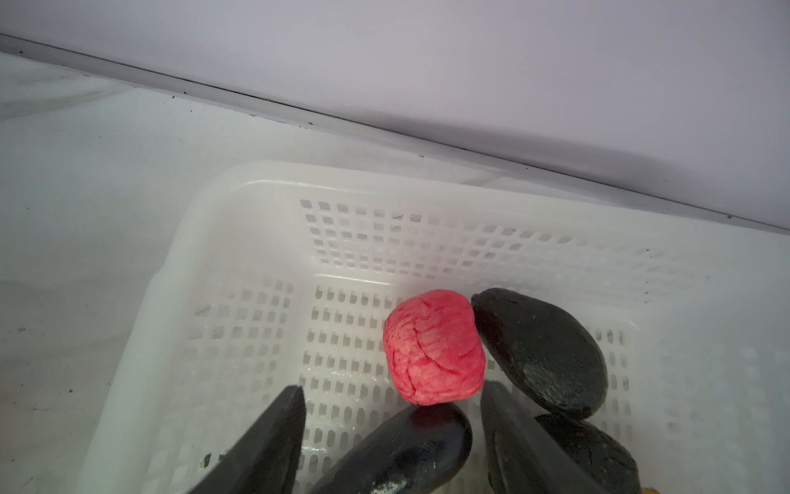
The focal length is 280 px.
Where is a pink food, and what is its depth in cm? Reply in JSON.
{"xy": [432, 340], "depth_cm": 15.9}
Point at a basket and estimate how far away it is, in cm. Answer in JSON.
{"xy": [303, 248], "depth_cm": 19.8}
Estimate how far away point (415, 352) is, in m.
0.16
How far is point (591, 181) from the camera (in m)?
0.28
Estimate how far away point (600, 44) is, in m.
0.17
